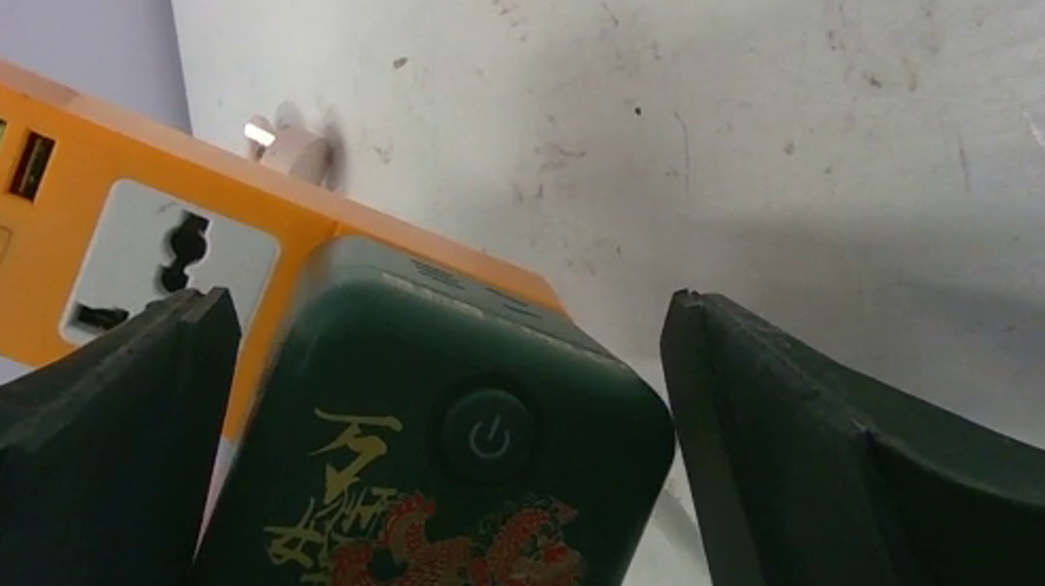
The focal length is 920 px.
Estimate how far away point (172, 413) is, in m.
0.118
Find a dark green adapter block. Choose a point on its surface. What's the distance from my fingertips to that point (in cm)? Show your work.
Where the fingertips would meet: pixel (446, 303), depth ~ 14.9 cm
Dark green adapter block: pixel (443, 483), depth ~ 11.8 cm
Ahead = object depth - fingertip depth = 11.8 - 14.9 = -3.1 cm
Right of the fingertips ~ 0.0 cm
Down from the fingertips ~ 2.0 cm
Total distance = sqrt(ahead**2 + right**2 + down**2) = sqrt((-3.1)**2 + 0.0**2 + 2.0**2) = 3.7 cm
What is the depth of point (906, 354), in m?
0.164
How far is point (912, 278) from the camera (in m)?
0.161
